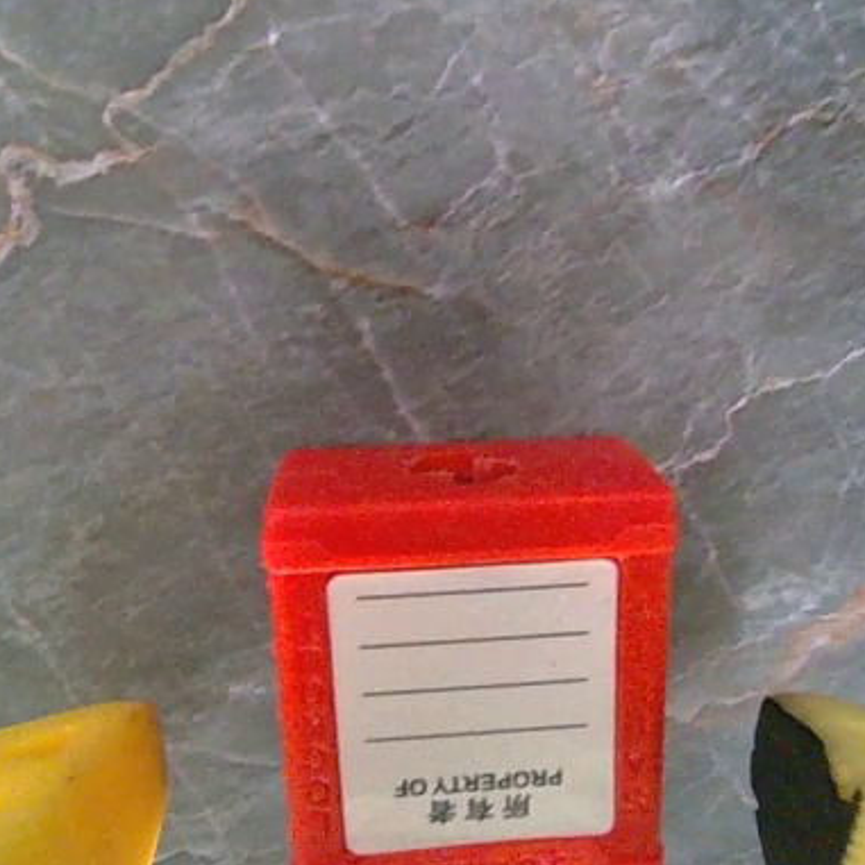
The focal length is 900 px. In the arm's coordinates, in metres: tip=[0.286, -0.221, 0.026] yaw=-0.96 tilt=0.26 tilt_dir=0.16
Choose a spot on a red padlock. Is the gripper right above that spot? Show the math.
Red padlock: at (471, 675)
Going straight down, the gripper lands at: (447, 745)
Gap right in the picture ≈ 0.002 m
Gap up in the picture ≈ 0.012 m
Picture right, in the arm's axes = (cos(yaw), sin(yaw)) = (cos(-0.96), sin(-0.96)) = (0.574, -0.819)
Picture up, in the arm's axes = (-sin(yaw), cos(yaw)) = (0.819, 0.574)
Move = gap right · picture right + gap up · picture up = 0.002 · (0.574, -0.819) + 0.012 · (0.819, 0.574) = (0.011, 0.005) m
Goal = tip + move = (0.286, -0.221) + (0.011, 0.005) = (0.297, -0.216) m
Distance to move = √(0.011² + 0.005²) = 0.012 m
Lined up (within 0.02 m)? 0.012 < 0.02, so yes
